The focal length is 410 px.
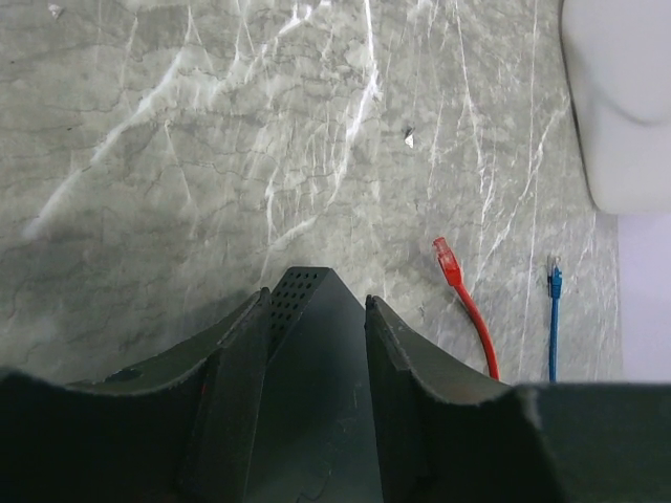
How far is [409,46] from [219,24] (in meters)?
0.133

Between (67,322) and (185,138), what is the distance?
0.071m

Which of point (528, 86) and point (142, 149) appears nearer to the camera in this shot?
point (142, 149)

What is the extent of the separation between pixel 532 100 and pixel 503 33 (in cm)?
7.6

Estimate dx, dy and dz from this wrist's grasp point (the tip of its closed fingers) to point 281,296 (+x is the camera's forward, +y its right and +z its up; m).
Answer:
(0.014, -0.015, 0.001)

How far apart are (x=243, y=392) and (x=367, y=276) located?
0.120 m

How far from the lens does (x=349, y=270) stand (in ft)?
0.674

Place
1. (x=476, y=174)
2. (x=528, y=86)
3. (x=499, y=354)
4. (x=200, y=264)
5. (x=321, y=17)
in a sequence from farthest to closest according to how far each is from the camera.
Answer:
(x=528, y=86) → (x=499, y=354) → (x=476, y=174) → (x=321, y=17) → (x=200, y=264)

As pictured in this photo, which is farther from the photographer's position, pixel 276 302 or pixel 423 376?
pixel 276 302

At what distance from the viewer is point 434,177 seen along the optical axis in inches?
10.40

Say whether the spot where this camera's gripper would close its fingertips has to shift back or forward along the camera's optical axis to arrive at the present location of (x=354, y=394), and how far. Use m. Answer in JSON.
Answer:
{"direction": "forward", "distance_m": 0.020}

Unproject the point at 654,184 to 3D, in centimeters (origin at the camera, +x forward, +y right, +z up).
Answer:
(47.4, 37.5, 8.1)

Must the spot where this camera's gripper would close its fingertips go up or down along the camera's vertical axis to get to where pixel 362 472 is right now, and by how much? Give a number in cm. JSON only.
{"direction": "down", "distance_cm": 7.6}

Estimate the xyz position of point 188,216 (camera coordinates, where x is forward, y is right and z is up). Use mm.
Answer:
(146, -52, 13)

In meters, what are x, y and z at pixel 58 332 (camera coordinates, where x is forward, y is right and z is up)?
(0.117, -0.080, -0.023)

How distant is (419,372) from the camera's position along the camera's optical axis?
0.259 feet

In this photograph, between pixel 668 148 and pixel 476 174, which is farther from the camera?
pixel 668 148

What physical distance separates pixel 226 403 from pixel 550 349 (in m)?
0.417

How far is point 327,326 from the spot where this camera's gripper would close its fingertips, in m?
0.014

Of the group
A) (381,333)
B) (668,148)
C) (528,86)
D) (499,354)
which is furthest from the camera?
(668,148)

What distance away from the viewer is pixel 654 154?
17.96 inches

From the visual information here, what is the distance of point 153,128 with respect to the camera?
138 millimetres

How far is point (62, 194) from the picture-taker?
0.389ft

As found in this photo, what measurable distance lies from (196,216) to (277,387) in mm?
67

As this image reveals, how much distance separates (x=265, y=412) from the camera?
0.138m

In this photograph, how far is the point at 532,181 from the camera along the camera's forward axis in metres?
0.389

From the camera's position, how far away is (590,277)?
54.2 centimetres
